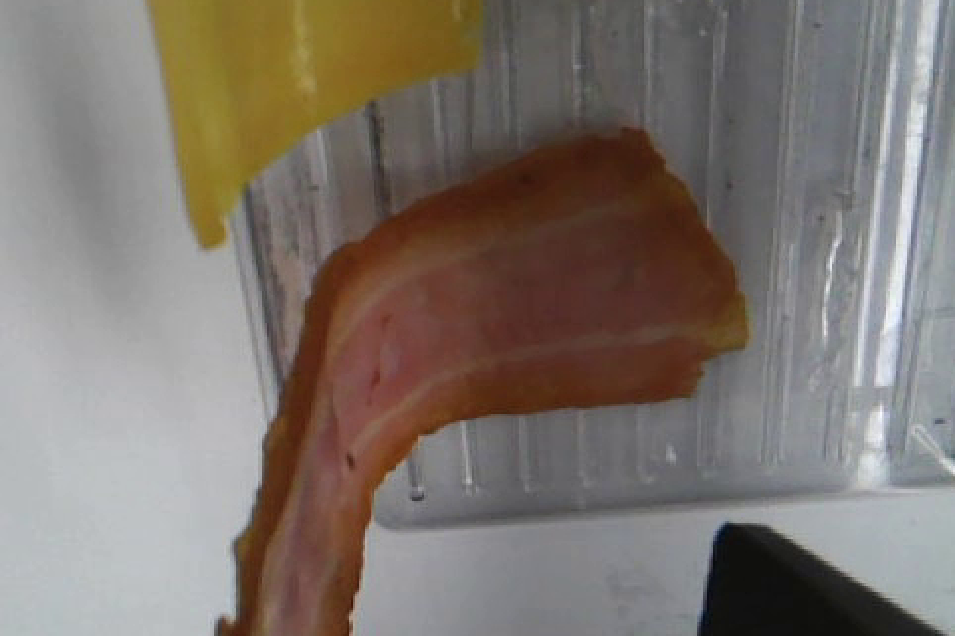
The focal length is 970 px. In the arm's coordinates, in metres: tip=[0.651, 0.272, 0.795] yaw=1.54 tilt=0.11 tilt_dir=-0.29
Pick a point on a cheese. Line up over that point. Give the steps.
Cheese: pixel (292, 12)
Where the gripper would land: (347, 496)
Gap right in the picture ≈ -0.008 m
Gap up in the picture ≈ 0.065 m
Picture right, in the arm's axes = (cos(yaw), sin(yaw)) = (cos(1.54), sin(1.54)) = (0.031, 1.000)
Picture up, in the arm's axes = (-sin(yaw), cos(yaw)) = (-1.000, 0.031)
Move = gap right × picture right + gap up × picture up = -0.008 × (0.031, 1.000) + 0.065 × (-1.000, 0.031) = (-0.065, -0.006) m
Target = tip + move = (0.651, 0.272) + (-0.065, -0.006) = (0.586, 0.266) m
Length of the move = √((-0.065)² + (-0.006)²) = 0.065 m
Lined up before moving (within 0.02 m)? 0.065 ≥ 0.02, so no
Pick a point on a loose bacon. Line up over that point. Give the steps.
Loose bacon: pixel (488, 335)
Where the gripper would land: (347, 496)
Gap right in the picture ≈ 0.024 m
Gap up in the picture ≈ 0.009 m
Picture right, in the arm's axes = (cos(yaw), sin(yaw)) = (cos(1.54), sin(1.54)) = (0.031, 1.000)
Picture up, in the arm's axes = (-sin(yaw), cos(yaw)) = (-1.000, 0.031)
Move = gap right × picture right + gap up × picture up = 0.024 × (0.031, 1.000) + 0.009 × (-1.000, 0.031) = (-0.008, 0.024) m
Target = tip + move = (0.651, 0.272) + (-0.008, 0.024) = (0.643, 0.296) m
Length of the move = √((-0.008)² + 0.024²) = 0.025 m
Lined up before moving (within 0.02 m)? 0.025 ≥ 0.02, so no
